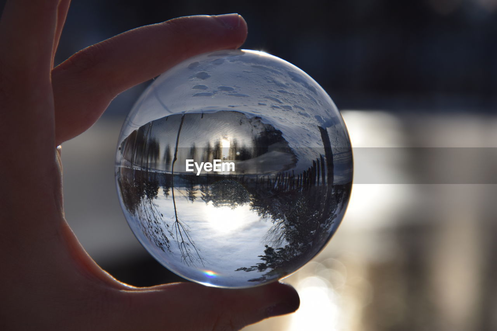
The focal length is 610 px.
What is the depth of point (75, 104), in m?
0.246
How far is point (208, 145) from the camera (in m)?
0.195
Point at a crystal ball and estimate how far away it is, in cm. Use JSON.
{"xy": [234, 169], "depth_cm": 19.6}
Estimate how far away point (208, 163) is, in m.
0.196
